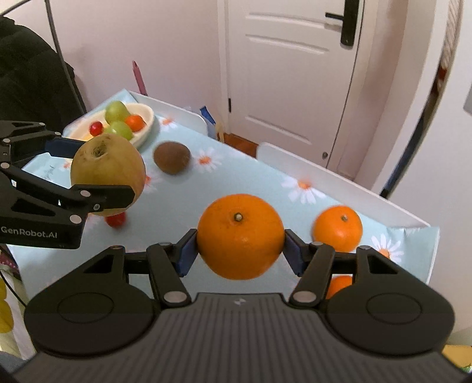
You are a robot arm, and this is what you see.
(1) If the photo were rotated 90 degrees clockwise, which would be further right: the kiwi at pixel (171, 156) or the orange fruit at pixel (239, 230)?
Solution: the kiwi
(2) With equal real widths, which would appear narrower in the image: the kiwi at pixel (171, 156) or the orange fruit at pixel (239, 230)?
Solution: the kiwi
